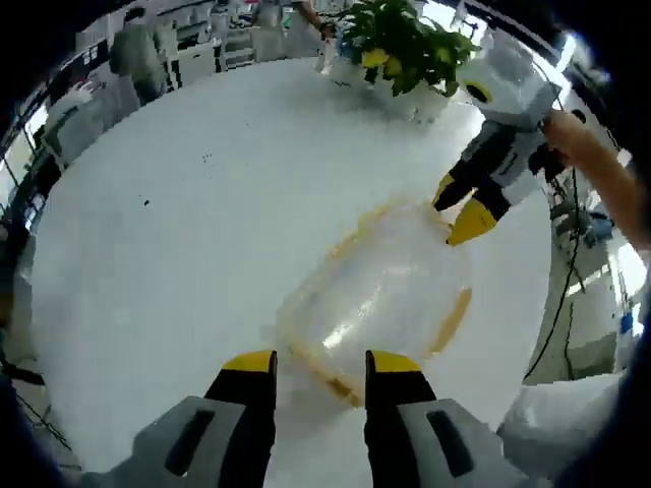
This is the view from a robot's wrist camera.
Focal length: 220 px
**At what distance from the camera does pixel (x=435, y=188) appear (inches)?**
12.5 in

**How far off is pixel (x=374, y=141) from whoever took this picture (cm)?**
35.8 cm

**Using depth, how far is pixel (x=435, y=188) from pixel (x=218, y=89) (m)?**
0.652 m

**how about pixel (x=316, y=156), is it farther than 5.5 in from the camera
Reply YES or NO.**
YES

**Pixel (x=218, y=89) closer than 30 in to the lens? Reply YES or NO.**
YES

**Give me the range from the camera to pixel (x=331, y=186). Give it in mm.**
289 mm

